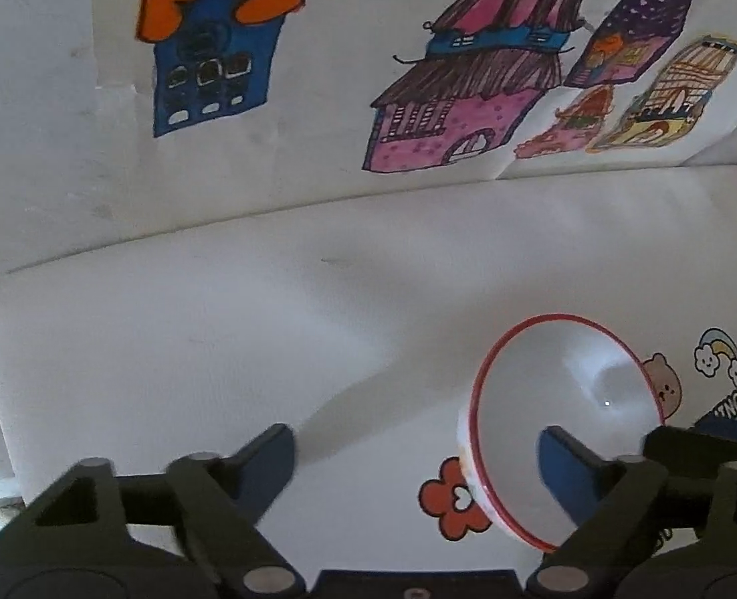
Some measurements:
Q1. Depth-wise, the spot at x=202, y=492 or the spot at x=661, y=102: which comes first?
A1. The spot at x=202, y=492.

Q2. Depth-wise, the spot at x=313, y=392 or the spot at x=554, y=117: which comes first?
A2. The spot at x=313, y=392.

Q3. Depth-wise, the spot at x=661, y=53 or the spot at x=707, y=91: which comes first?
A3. The spot at x=661, y=53.

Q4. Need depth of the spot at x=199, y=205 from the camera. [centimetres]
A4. 18.1 centimetres.

